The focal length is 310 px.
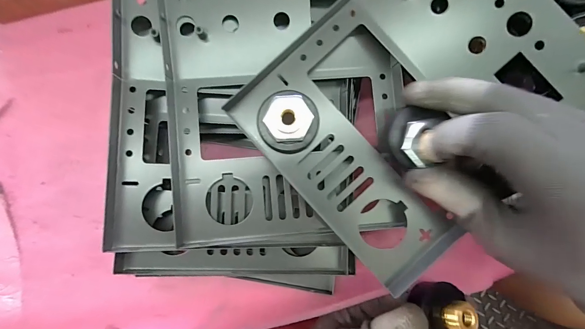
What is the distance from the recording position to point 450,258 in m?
0.236

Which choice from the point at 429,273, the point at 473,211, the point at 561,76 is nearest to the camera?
the point at 473,211

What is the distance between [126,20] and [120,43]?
0.053 ft

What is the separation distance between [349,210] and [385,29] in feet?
0.387

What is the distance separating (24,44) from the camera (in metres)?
0.286

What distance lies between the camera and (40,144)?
27.4cm

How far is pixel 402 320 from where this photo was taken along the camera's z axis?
0.594ft

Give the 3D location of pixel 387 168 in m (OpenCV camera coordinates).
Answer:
(0.060, 0.003, 0.192)

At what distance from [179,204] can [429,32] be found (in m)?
0.194

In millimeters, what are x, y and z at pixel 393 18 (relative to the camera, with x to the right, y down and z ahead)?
(64, -93, 195)

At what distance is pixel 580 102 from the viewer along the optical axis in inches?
7.27

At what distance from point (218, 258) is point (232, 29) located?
15.7 centimetres

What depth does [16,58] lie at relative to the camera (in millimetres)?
283

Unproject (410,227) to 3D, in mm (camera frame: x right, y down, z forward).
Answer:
(73, 40, 191)

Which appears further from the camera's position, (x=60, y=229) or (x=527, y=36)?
(x=60, y=229)

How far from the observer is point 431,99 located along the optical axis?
0.163 metres

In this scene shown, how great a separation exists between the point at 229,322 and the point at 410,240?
0.143 meters

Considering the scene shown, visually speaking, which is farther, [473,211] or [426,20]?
[426,20]

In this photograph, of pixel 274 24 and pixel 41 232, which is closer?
pixel 274 24

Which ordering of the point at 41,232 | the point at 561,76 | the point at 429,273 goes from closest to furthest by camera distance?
the point at 561,76 → the point at 429,273 → the point at 41,232

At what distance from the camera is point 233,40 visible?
20.7 centimetres

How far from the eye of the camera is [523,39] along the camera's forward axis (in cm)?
18.5

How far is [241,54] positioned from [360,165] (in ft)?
0.359
